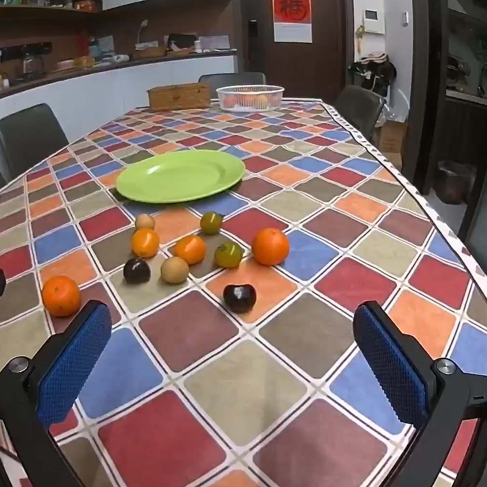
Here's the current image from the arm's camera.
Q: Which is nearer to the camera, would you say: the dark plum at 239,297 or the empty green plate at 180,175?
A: The dark plum is the nearer one.
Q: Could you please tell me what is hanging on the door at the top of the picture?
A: It is a red and white paper hanging with a large dark Chinese character on it.
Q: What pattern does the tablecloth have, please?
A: Multicoloured diamond-shaped checks with pale borders
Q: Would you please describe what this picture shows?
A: A gripper reaches over a dining table with a colourful checked covering, on which there are small round fruits, a green plate and two baskets, with chairs and a counter in the background.
